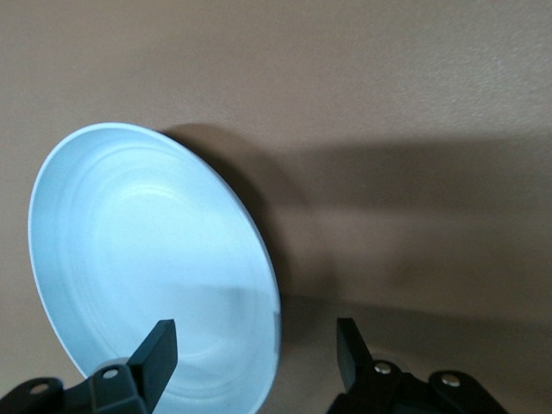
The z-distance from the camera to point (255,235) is 6.4 inches.
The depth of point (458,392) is 3.7 inches.
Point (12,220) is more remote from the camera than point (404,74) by 6.9 inches.
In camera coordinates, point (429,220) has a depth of 5.6 inches.
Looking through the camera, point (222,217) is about 7.4 inches away.
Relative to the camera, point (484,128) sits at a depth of 5.0 inches.
